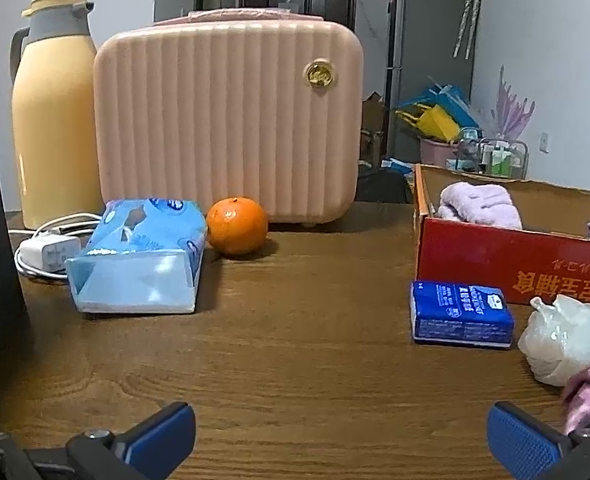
farther of pixel (397, 198) and pixel (492, 104): Pixel (492, 104)
farther of pixel (293, 187) and pixel (268, 285): Pixel (293, 187)
farther of pixel (189, 109) and pixel (284, 224): Pixel (284, 224)
pixel (284, 224) → pixel (189, 109) length: 17 cm
distance camera to pixel (406, 80): 280 cm
